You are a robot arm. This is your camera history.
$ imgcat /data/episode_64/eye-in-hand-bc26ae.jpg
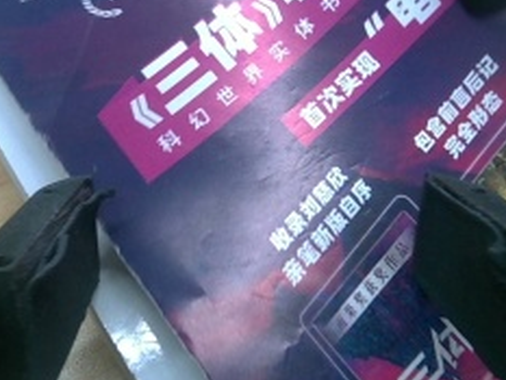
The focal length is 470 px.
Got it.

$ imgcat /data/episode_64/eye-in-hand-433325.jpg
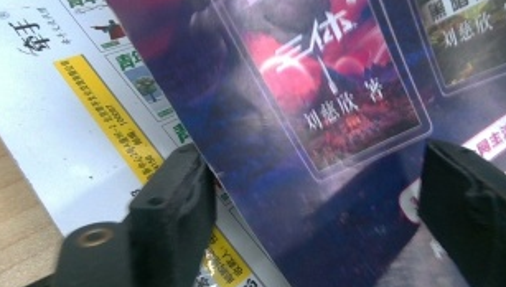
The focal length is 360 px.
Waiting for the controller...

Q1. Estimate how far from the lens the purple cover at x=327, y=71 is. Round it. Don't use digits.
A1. three inches

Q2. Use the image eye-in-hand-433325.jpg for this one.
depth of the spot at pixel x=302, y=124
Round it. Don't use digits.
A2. three inches

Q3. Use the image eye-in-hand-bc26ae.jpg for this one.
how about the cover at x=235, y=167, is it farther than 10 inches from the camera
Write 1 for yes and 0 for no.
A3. 0

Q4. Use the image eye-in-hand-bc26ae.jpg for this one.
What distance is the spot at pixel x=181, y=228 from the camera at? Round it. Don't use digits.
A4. four inches

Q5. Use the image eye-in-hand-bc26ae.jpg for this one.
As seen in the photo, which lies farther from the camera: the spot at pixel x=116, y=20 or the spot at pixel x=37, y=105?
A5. the spot at pixel x=116, y=20

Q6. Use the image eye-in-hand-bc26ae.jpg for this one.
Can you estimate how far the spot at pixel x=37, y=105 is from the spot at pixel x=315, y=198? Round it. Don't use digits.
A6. three inches

